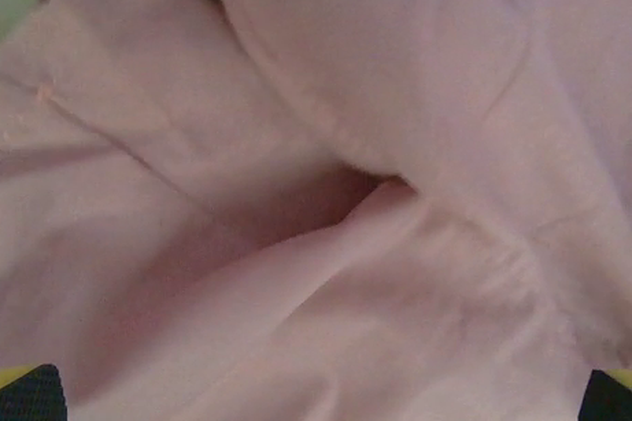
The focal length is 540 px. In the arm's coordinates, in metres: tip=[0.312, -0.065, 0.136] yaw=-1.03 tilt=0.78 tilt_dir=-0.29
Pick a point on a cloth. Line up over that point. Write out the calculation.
Cloth: pixel (328, 277)
Going straight down, the gripper lands at: (124, 271)
Gap right in the image ≈ 0.078 m
Gap up in the image ≈ -0.007 m
Image right, in the arm's axes = (cos(yaw), sin(yaw)) = (cos(-1.03), sin(-1.03)) = (0.515, -0.857)
Image up, in the arm's axes = (-sin(yaw), cos(yaw)) = (0.857, 0.515)
Move = gap right × image right + gap up × image up = 0.078 × (0.515, -0.857) + (-0.007) × (0.857, 0.515) = (0.034, -0.070) m
Target = tip + move = (0.312, -0.065) + (0.034, -0.070) = (0.346, -0.135) m
Distance to move = √(0.034² + (-0.070)²) = 0.078 m
Lined up to begin with (within 0.02 m)? 0.078 ≥ 0.02, so no
